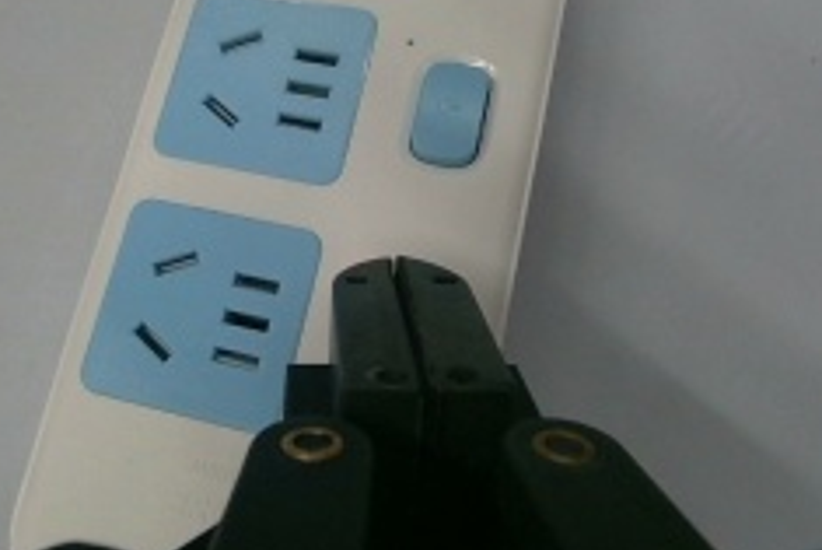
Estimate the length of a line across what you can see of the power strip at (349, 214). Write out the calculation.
Real span ~ 6.8 cm
Edge pixels: (131, 149), (513, 264)
Apparent span = sqrt((513 - 131)**2 + (264 - 149)**2) = 399 px
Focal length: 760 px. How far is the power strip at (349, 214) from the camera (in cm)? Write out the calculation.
Depth = focal length * real span / apparent span = 760 * 6.8 / 399 = 13.0 cm
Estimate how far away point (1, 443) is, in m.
0.15
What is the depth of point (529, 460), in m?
0.07
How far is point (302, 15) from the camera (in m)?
0.14
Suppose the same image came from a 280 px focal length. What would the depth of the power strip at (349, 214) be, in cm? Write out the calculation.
Depth = focal length * real span / apparent span = 280 * 6.8 / 399 = 4.8 cm
